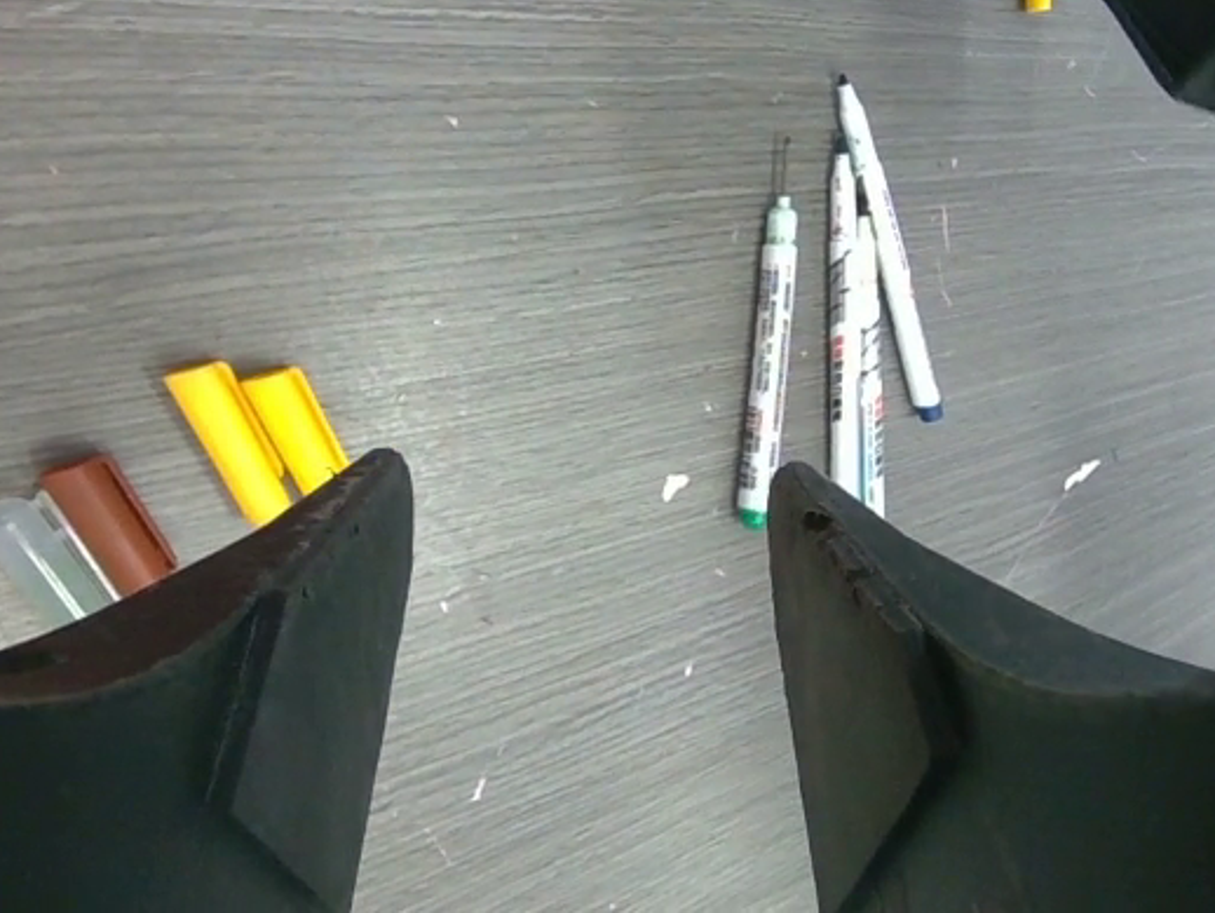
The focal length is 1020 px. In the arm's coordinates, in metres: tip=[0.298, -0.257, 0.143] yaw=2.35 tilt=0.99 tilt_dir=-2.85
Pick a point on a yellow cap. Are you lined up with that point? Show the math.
Yellow cap: at (282, 390)
Going straight down, the gripper lands at: (314, 413)
Gap right in the image ≈ -0.009 m
Gap up in the image ≈ 0.006 m
Image right, in the arm's axes = (cos(yaw), sin(yaw)) = (cos(2.35), sin(2.35)) = (-0.703, 0.711)
Image up, in the arm's axes = (-sin(yaw), cos(yaw)) = (-0.711, -0.703)
Move = gap right · image right + gap up · image up = -0.009 · (-0.703, 0.711) + 0.006 · (-0.711, -0.703) = (0.002, -0.011) m
Goal = tip + move = (0.298, -0.257) + (0.002, -0.011) = (0.300, -0.268) m
Length of the move = √(0.002² + (-0.011)²) = 0.011 m
Lined up (within 0.02 m)? 0.011 < 0.02, so yes
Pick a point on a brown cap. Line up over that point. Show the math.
Brown cap: at (87, 489)
Going straight down, the gripper lands at: (314, 413)
Gap right in the image ≈ -0.049 m
Gap up in the image ≈ -0.014 m
Image right, in the arm's axes = (cos(yaw), sin(yaw)) = (cos(2.35), sin(2.35)) = (-0.703, 0.711)
Image up, in the arm's axes = (-sin(yaw), cos(yaw)) = (-0.711, -0.703)
Move = gap right · image right + gap up · image up = -0.049 · (-0.703, 0.711) + (-0.014) · (-0.711, -0.703) = (0.044, -0.025) m
Goal = tip + move = (0.298, -0.257) + (0.044, -0.025) = (0.342, -0.282) m
Length of the move = √(0.044² + (-0.025)²) = 0.051 m
Lined up to begin with (within 0.02 m)? 0.051 ≥ 0.02, so no
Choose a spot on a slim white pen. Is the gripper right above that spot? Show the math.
Slim white pen: at (869, 172)
Going straight down, the gripper lands at: (314, 413)
Gap right in the image ≈ 0.191 m
Gap up in the image ≈ 0.071 m
Image right, in the arm's axes = (cos(yaw), sin(yaw)) = (cos(2.35), sin(2.35)) = (-0.703, 0.711)
Image up, in the arm's axes = (-sin(yaw), cos(yaw)) = (-0.711, -0.703)
Move = gap right · image right + gap up · image up = 0.191 · (-0.703, 0.711) + 0.071 · (-0.711, -0.703) = (-0.185, 0.086) m
Goal = tip + move = (0.298, -0.257) + (-0.185, 0.086) = (0.113, -0.171) m
Length of the move = √((-0.185)² + 0.086²) = 0.204 m
Lined up (within 0.02 m)? 0.204 ≥ 0.02, so no
